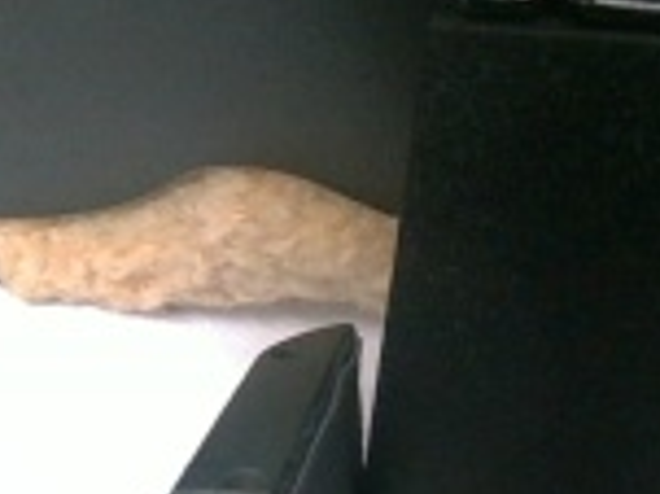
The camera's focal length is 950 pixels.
Query: So how far away from us is pixel (391, 72) in this picture?
1) 27 mm
2) 58 mm
3) 12 mm
4) 126 mm
Result: 4) 126 mm
Query: How much distance separates the camera from pixel (452, 373)?
1) 91 mm
2) 170 mm
Result: 1) 91 mm
Query: depth from camera for pixel (351, 421)
1) 429 mm
2) 198 mm
3) 92 mm
Result: 3) 92 mm
